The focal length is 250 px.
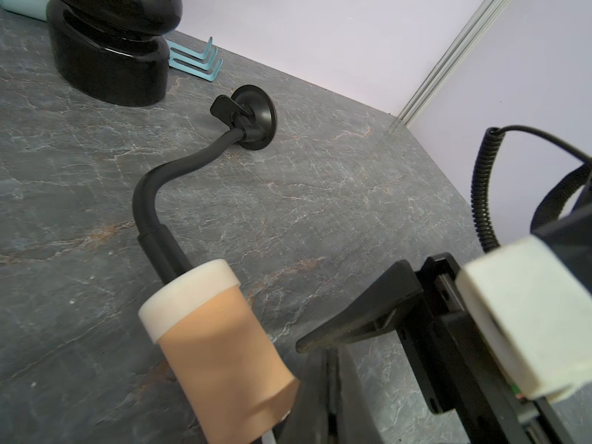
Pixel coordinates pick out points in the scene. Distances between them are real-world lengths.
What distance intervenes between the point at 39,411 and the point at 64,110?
0.723ft

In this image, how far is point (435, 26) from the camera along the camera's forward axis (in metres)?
0.581

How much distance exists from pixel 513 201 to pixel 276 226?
1.925 feet

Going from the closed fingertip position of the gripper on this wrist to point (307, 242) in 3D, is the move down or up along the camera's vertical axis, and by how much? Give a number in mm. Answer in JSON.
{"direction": "up", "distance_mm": 28}

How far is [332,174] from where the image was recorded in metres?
0.375

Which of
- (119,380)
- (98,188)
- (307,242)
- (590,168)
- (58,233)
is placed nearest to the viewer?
(590,168)

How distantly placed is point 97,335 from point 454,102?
2.726ft

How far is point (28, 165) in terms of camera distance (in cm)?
20.1

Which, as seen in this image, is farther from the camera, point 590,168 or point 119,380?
point 119,380

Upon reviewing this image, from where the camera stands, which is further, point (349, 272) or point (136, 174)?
point (349, 272)

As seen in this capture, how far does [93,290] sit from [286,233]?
0.503 feet

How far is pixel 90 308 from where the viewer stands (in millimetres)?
166

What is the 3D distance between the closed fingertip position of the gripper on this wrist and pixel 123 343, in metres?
0.132

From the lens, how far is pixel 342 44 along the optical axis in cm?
54.0

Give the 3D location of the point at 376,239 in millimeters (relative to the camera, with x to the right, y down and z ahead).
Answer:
(110, 23, 330)

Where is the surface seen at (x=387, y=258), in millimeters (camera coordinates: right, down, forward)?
(122, 44, 318)

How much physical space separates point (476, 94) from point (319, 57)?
1.397 ft

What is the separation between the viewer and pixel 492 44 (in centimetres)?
57.6

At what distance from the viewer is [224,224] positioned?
0.241 meters

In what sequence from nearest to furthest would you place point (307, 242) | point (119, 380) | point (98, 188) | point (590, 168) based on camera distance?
point (590, 168), point (119, 380), point (98, 188), point (307, 242)

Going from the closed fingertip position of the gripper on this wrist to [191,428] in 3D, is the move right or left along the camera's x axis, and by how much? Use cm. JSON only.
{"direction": "left", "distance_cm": 6.9}

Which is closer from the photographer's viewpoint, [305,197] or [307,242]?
[307,242]

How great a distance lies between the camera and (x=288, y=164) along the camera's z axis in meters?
0.339

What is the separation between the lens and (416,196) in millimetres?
468

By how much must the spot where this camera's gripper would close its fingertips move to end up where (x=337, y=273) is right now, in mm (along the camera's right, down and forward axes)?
(35, 2, 169)

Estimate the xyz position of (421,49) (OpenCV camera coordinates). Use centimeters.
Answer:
(33.2, -42.6, 61.8)

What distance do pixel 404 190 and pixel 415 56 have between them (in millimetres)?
412
